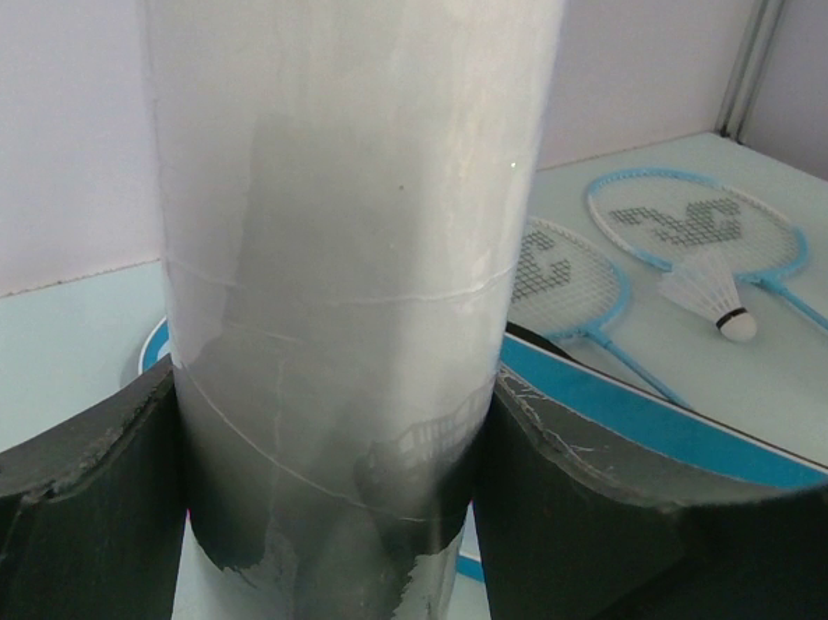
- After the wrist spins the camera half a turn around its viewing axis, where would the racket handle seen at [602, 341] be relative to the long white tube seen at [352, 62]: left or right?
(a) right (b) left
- b
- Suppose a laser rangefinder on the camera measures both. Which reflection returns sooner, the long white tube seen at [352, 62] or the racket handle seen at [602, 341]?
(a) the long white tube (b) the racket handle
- a
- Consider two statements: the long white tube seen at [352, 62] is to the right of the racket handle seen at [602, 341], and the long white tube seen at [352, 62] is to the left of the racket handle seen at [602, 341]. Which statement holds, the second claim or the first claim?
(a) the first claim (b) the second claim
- b
